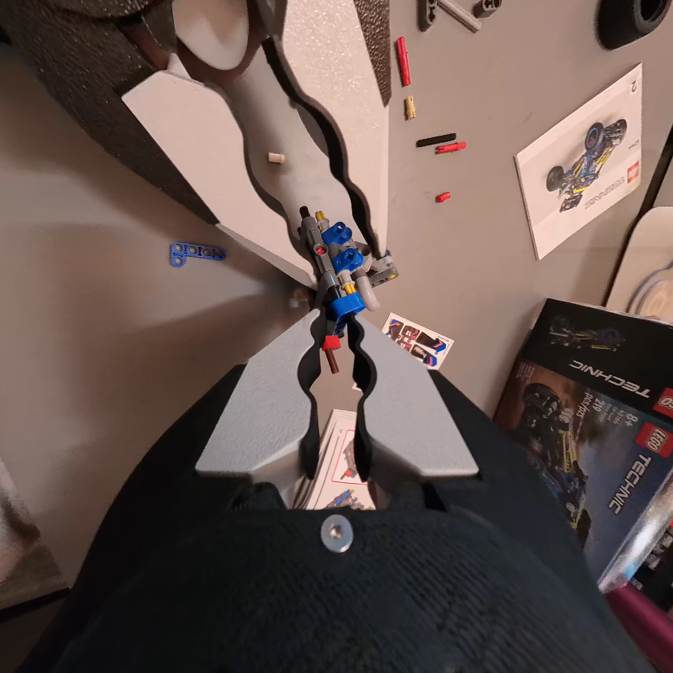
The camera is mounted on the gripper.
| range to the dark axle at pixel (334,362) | 16.2 centimetres |
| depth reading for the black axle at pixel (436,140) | 20.4 centimetres |
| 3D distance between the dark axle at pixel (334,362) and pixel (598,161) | 31.5 centimetres |
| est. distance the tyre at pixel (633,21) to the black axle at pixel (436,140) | 16.4 centimetres |
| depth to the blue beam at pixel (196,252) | 18.0 centimetres |
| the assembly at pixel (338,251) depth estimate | 14.2 centimetres |
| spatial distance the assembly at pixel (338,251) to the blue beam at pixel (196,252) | 9.8 centimetres |
